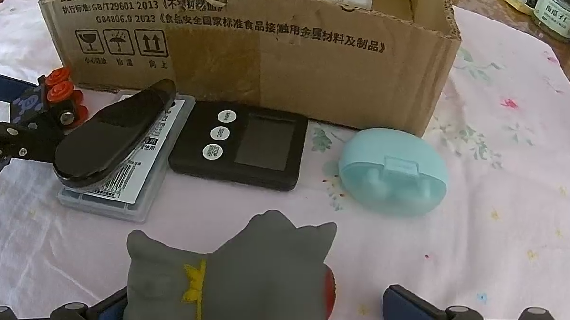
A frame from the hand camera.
Give me the width of the black timer, please.
6.8 centimeters
Camera distance of the black timer?
18.8 centimeters
